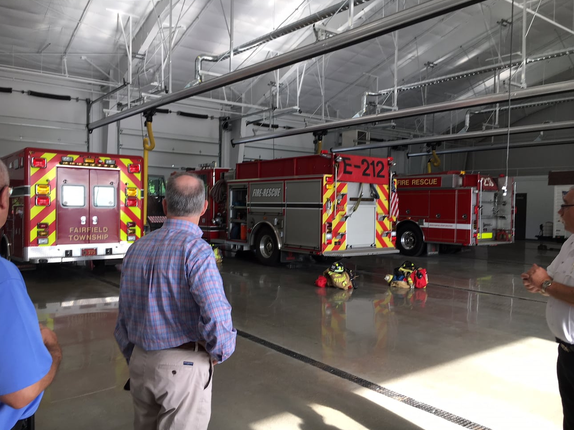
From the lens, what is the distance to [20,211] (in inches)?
328

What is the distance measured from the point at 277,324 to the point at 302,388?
2098mm

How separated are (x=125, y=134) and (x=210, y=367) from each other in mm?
16032

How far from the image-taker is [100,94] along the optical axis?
1622cm

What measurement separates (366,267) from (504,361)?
264 inches

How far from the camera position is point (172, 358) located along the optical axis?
6.62ft

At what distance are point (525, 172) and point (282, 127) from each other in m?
13.1

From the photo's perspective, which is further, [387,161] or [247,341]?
[387,161]

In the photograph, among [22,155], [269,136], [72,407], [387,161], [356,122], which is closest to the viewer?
[72,407]

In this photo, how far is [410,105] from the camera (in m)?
21.5

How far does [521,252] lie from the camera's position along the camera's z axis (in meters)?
16.0

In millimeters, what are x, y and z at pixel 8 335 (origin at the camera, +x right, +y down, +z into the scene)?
(-728, 315, 1219)

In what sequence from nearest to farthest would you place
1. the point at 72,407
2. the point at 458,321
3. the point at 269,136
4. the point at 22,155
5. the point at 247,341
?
the point at 72,407 → the point at 247,341 → the point at 458,321 → the point at 22,155 → the point at 269,136

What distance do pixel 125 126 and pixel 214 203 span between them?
5937mm

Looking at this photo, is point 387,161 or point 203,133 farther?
point 203,133

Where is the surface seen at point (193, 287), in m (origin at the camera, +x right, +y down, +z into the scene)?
(-0.39, 0.31, 1.95)

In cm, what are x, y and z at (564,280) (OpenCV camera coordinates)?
(152, 36, 254)

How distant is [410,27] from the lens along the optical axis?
1522 centimetres

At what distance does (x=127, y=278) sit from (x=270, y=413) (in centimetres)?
189

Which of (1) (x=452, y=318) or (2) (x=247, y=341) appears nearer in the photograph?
(2) (x=247, y=341)

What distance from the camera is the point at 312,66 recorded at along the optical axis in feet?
53.2

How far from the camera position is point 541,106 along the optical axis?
23.4 m

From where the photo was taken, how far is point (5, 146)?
1440 cm
